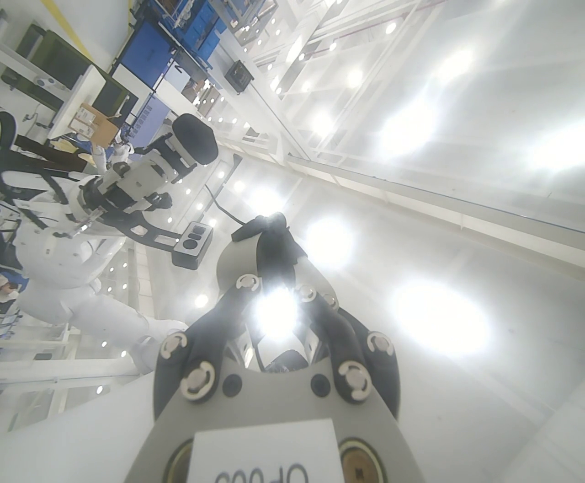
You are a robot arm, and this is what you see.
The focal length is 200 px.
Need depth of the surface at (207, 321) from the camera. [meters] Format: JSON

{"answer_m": 0.08}

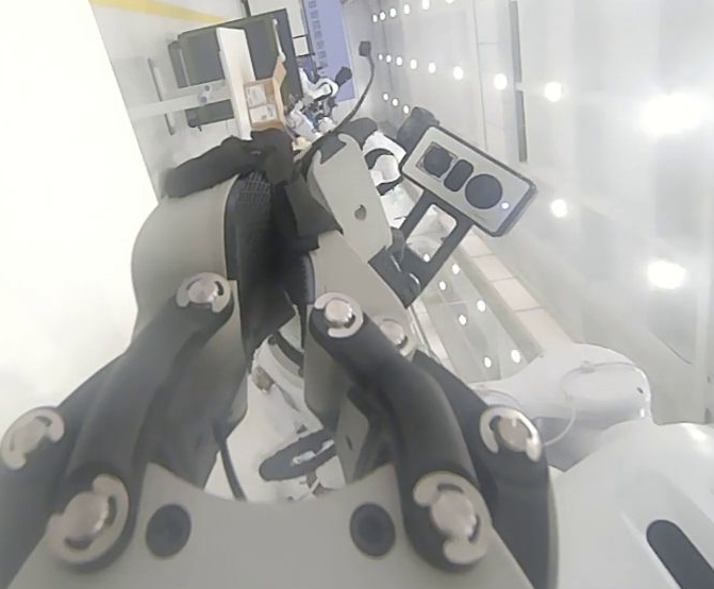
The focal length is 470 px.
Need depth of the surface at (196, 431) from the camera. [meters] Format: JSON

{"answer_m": 0.09}

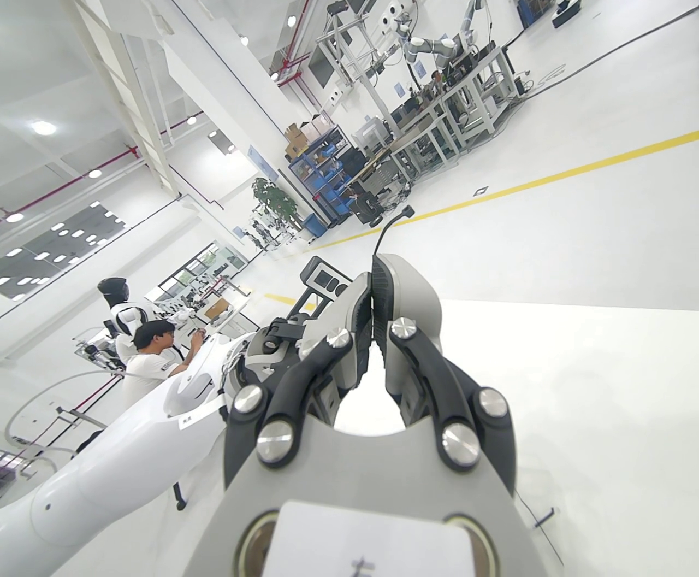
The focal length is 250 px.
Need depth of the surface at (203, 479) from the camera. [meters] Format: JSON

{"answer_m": 1.84}

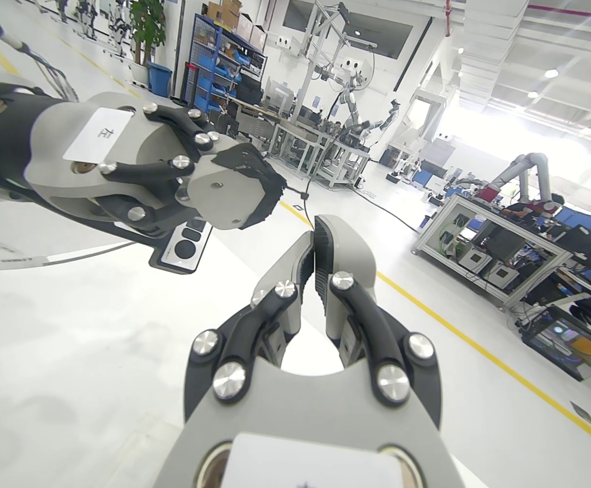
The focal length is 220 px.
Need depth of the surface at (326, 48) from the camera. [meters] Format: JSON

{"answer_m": 3.81}

